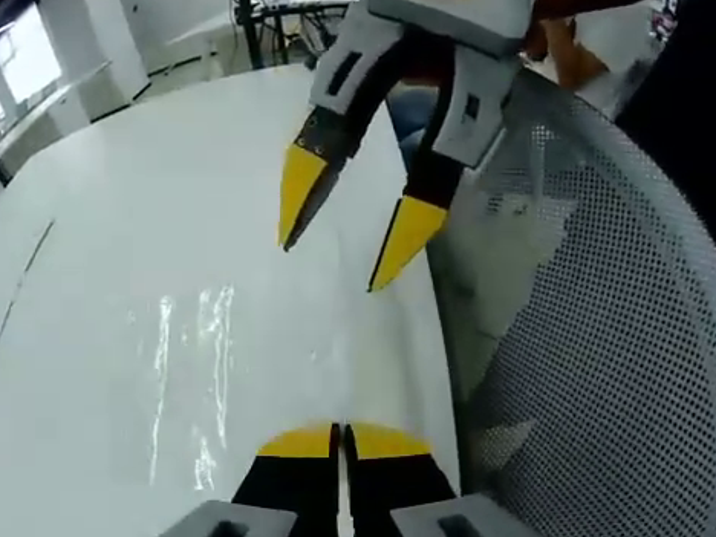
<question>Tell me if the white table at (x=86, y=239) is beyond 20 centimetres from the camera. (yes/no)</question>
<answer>yes</answer>
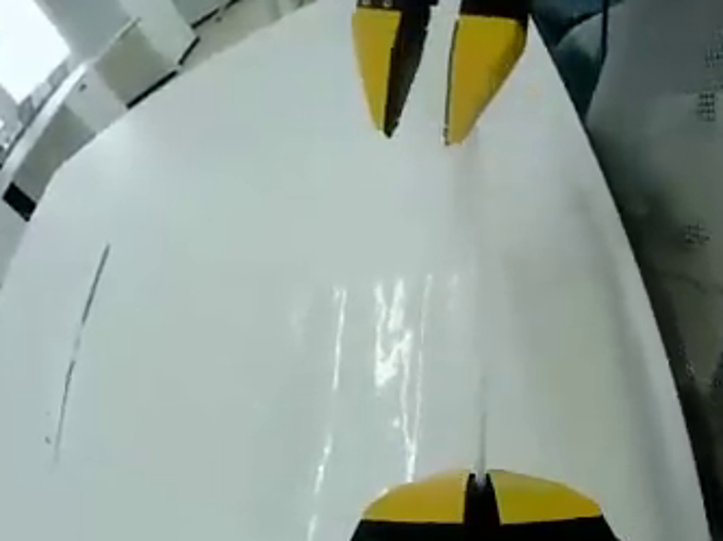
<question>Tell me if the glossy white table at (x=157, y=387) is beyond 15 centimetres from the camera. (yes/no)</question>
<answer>yes</answer>
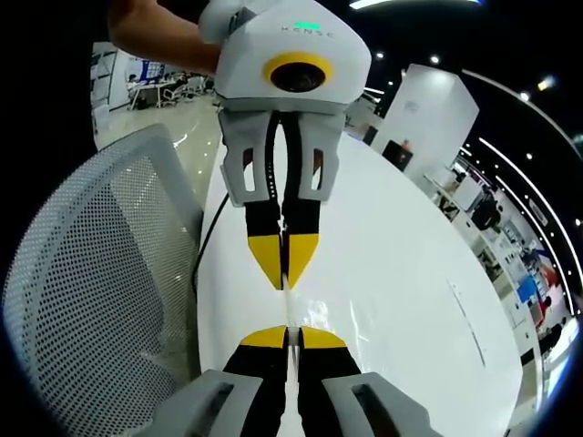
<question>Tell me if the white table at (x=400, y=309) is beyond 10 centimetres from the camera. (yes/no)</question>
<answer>yes</answer>
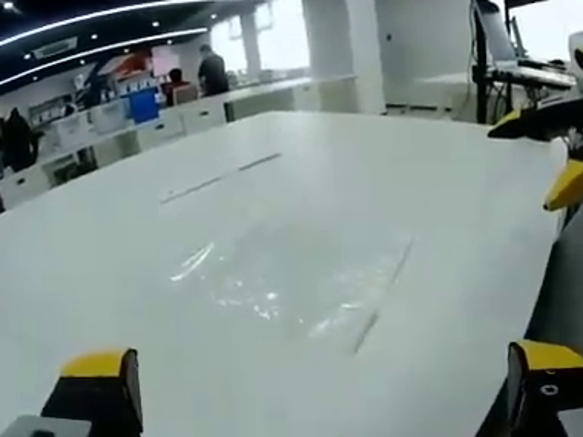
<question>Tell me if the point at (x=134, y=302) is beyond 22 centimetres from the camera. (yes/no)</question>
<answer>yes</answer>
